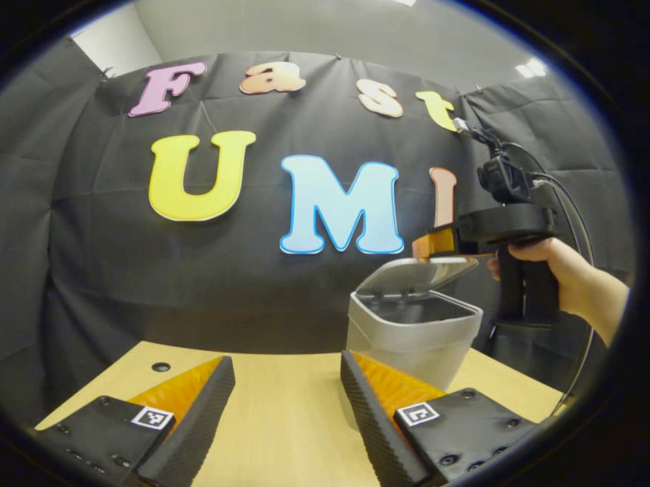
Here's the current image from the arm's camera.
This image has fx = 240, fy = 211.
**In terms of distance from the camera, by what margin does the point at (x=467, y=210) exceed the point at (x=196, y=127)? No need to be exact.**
10 in.

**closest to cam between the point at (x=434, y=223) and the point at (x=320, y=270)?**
The point at (x=320, y=270).

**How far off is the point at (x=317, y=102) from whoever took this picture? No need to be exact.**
29 in.

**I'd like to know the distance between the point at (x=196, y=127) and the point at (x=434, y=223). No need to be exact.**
38 in.

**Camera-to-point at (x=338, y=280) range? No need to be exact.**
29 in.

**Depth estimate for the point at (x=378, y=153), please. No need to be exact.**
31 in.

